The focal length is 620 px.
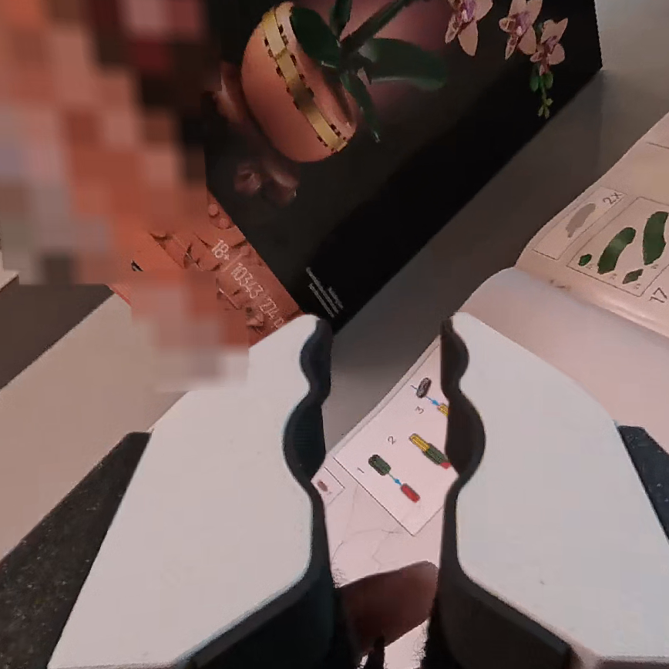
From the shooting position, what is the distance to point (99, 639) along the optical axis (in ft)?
0.22

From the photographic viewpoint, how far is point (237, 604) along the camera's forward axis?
0.226 feet

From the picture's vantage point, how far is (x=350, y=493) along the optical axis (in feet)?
0.87

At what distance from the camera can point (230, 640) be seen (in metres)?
0.07

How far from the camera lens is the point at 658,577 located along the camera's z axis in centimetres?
6.7

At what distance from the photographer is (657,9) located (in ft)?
1.25

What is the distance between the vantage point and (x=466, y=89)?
12.32 inches

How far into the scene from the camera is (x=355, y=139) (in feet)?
0.95
